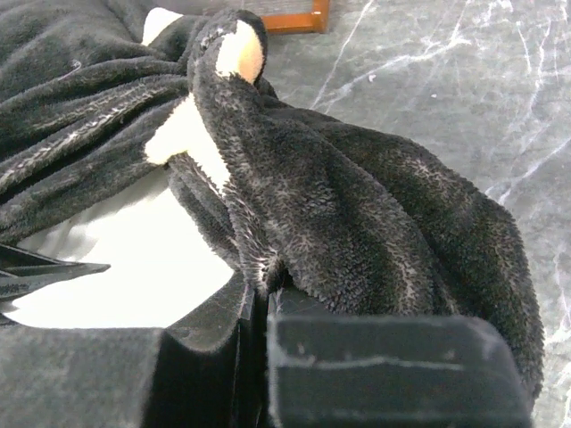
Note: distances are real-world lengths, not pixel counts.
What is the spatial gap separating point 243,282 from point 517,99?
1.403ft

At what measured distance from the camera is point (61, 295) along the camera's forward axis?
0.598 ft

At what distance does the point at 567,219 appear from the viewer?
37.1cm

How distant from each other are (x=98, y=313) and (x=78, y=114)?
0.10 meters

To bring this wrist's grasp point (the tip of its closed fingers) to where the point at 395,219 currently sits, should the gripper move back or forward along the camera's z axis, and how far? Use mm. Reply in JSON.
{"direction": "back", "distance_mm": 37}

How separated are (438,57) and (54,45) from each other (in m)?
0.40

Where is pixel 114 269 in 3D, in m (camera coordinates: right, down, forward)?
(-0.086, 0.028, 0.195)

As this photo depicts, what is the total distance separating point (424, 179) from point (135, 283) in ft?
0.47

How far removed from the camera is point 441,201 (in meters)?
0.12

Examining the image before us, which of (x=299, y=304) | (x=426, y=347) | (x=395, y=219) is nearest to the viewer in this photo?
(x=426, y=347)

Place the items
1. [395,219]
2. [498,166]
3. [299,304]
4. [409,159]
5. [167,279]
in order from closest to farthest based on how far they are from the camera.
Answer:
[299,304] < [395,219] < [409,159] < [167,279] < [498,166]

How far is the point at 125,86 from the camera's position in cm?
19.8

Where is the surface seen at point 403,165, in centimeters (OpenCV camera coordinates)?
(4.0, -1.7, 13.2)

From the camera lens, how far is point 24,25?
0.752ft

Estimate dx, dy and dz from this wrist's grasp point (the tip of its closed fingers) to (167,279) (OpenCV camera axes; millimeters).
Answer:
(-52, 14, 39)

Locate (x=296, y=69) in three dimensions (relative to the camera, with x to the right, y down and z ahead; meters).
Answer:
(0.014, -0.187, 0.498)

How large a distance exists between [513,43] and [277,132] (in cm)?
43.5

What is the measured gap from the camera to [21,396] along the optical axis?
0.097ft

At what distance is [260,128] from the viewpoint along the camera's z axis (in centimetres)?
12.3

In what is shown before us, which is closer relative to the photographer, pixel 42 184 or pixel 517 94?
pixel 42 184

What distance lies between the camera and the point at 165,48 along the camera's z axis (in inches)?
8.93

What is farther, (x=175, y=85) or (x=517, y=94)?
(x=517, y=94)

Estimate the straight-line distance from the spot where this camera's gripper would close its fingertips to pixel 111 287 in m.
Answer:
0.09

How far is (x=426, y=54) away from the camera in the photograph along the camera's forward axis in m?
0.46

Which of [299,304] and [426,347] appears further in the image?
[299,304]

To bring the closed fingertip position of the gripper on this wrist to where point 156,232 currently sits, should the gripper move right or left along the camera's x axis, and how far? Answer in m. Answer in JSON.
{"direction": "left", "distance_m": 0.061}
